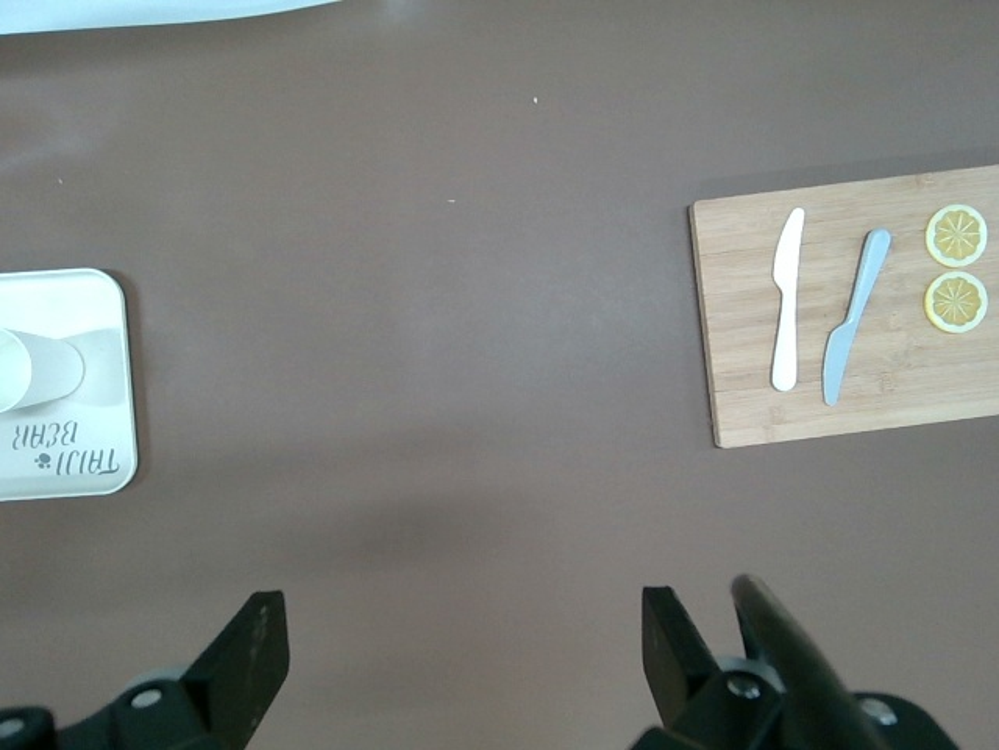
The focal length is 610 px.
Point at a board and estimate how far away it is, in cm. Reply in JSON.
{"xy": [913, 374], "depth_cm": 57.9}
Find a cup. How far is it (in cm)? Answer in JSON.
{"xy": [39, 367], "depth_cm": 51.8}
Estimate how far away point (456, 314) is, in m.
0.587
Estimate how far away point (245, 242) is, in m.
0.585
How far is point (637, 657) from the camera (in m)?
0.596
